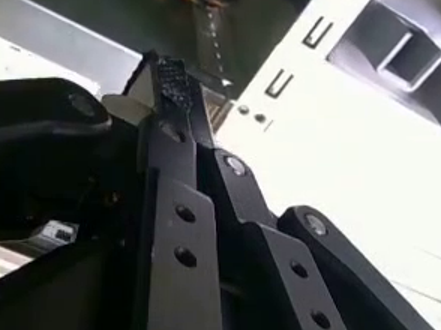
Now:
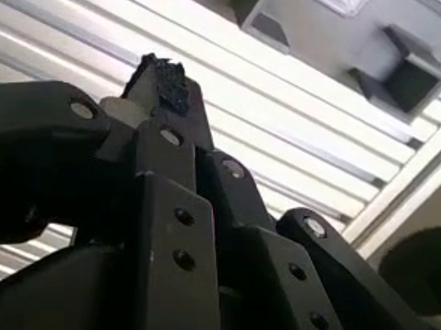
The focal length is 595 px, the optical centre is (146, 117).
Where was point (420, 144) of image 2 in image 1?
out of view
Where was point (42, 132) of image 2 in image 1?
on the gripper
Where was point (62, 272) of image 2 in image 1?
on the gripper
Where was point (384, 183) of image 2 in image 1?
out of view
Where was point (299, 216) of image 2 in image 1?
on the gripper
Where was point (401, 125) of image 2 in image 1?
out of view
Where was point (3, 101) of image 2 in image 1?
on the gripper
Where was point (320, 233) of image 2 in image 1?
on the gripper
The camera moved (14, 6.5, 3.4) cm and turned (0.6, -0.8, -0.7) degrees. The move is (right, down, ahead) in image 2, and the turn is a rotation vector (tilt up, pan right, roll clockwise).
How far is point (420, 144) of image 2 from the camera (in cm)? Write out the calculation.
Match in image 1: out of view, so can't triangulate
Depth ≈ 42.2 cm
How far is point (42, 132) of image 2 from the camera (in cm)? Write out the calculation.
Match in image 1: it moves with the camera, so can't triangulate
Depth ≈ 9.8 cm
